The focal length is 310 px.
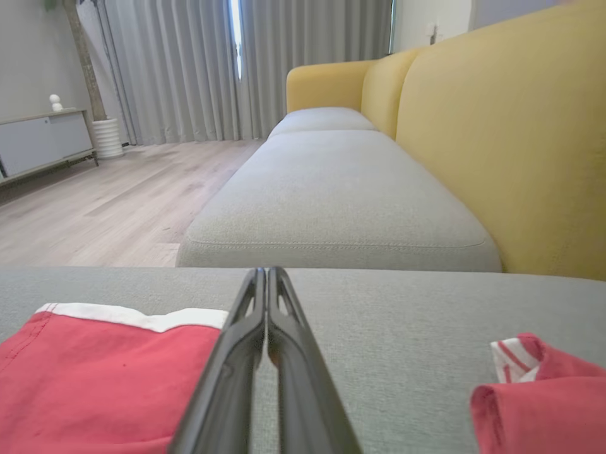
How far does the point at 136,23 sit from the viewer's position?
3.103 metres

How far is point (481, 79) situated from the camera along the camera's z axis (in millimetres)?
695

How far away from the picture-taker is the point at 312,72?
8.271ft

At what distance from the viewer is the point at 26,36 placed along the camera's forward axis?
2238 mm

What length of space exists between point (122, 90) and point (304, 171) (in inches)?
139.73

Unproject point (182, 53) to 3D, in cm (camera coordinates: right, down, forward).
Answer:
(-125.4, -180.0, 321.6)

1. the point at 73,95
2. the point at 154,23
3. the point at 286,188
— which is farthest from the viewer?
the point at 154,23

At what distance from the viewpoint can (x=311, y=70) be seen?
8.310 ft

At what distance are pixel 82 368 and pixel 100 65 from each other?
4.005 m

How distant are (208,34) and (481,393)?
3.742 metres

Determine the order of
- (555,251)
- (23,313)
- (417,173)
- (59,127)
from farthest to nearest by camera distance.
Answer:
(59,127), (417,173), (555,251), (23,313)

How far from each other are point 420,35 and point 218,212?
219.5 centimetres

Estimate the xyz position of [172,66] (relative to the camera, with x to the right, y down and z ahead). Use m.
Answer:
(-1.385, -1.703, 3.260)

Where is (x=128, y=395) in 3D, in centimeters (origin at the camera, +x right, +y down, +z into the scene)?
(-9.9, 9.6, 15.9)

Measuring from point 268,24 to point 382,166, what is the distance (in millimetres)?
2964

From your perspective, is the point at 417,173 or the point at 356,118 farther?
the point at 356,118

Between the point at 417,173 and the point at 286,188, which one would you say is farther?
the point at 417,173

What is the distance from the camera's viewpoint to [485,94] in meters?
0.667

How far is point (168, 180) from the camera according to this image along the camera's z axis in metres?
2.116

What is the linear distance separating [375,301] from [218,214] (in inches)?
14.91

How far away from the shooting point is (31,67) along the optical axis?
227.3cm

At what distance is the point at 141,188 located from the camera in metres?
1.967
